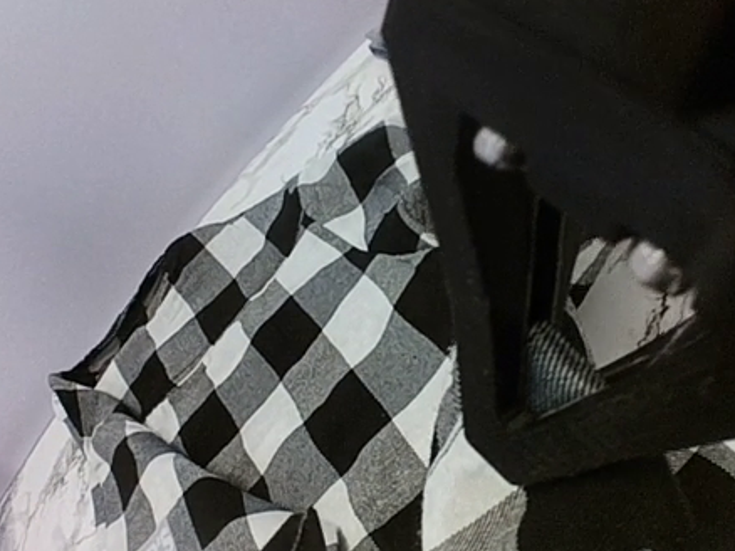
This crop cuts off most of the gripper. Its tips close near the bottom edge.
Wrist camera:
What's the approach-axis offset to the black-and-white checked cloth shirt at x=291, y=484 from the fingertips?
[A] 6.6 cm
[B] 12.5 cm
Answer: [B] 12.5 cm
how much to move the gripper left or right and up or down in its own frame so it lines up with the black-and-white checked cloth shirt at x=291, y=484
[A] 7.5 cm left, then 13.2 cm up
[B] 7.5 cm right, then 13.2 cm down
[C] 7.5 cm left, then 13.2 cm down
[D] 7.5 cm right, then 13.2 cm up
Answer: [C] 7.5 cm left, then 13.2 cm down
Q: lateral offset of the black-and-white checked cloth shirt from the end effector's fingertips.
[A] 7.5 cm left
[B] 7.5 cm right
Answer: [A] 7.5 cm left
